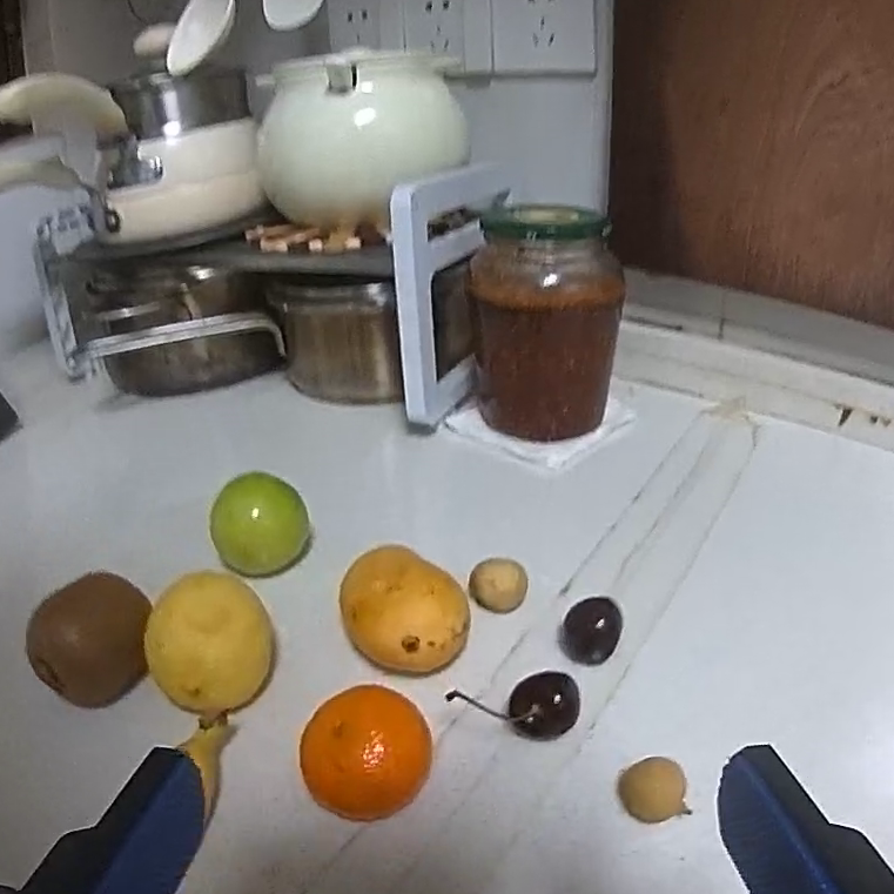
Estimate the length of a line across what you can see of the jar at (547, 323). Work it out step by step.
Physical size ≈ 9.2 cm
Endpoints: (472, 323), (619, 323)
Size in the image = 619 − 472 = 147 px
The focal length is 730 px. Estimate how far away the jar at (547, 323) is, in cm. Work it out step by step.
Depth = focal length × physical size ÷ size in the image = 730 × 9.2 ÷ 147 = 45.7 cm
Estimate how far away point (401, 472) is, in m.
0.456
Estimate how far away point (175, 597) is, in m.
0.282
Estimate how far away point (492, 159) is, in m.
0.526
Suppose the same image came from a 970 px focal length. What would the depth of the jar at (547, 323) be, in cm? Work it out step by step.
Depth = focal length × physical size ÷ size in the image = 970 × 9.2 ÷ 147 = 60.7 cm
